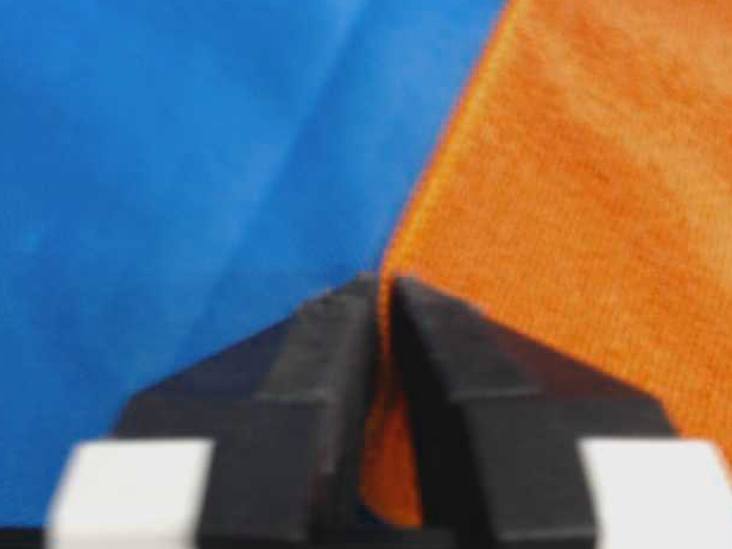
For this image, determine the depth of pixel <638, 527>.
Around 6.2 cm
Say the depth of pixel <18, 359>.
Around 15.8 cm
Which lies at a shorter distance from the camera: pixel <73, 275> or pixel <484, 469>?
Pixel <484, 469>
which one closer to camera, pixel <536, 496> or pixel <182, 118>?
Pixel <536, 496>
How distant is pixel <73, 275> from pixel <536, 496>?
Around 12.7 cm
